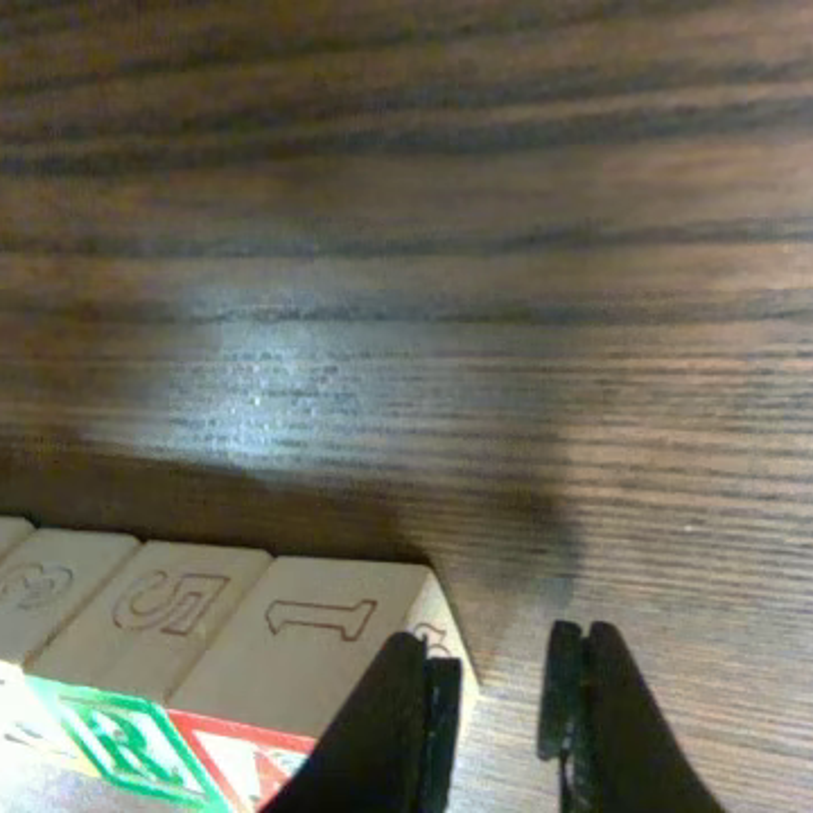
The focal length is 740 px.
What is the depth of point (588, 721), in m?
0.067
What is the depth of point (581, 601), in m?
0.105
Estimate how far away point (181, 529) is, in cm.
13.1
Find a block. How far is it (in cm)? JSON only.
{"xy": [256, 703], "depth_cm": 9.9}
